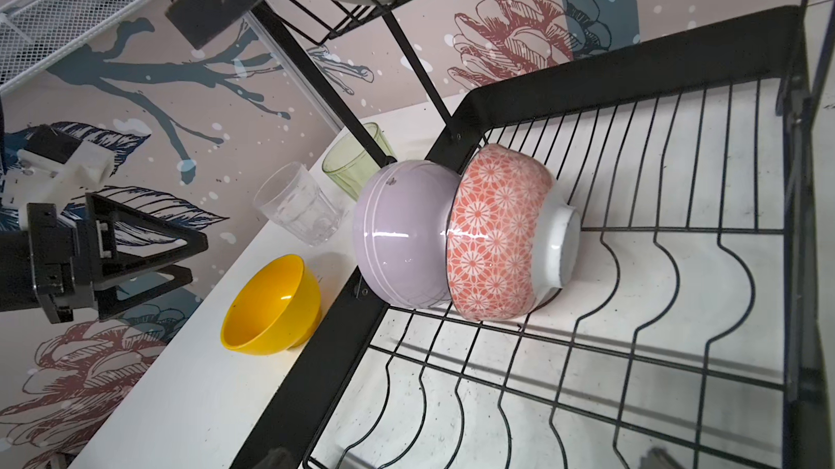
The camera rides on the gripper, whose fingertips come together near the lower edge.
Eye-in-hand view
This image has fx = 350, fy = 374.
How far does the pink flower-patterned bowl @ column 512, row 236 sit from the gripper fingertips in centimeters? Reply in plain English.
The fingertips are 12.1 cm from the pink flower-patterned bowl @ column 512, row 236.
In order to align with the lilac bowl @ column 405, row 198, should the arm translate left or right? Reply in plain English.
From what I can see, left.
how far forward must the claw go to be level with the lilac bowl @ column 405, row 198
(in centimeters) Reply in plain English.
The lilac bowl @ column 405, row 198 is 17.3 cm ahead.
